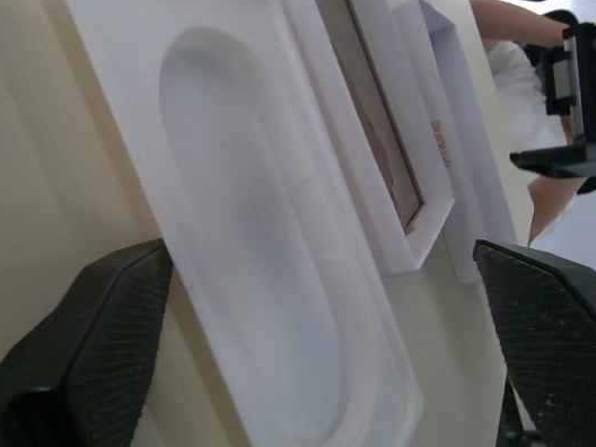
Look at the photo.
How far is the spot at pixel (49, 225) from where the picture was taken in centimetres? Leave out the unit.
8.2
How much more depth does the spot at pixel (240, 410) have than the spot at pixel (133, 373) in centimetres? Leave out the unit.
2.4
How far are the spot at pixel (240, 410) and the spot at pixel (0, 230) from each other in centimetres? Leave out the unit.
6.1
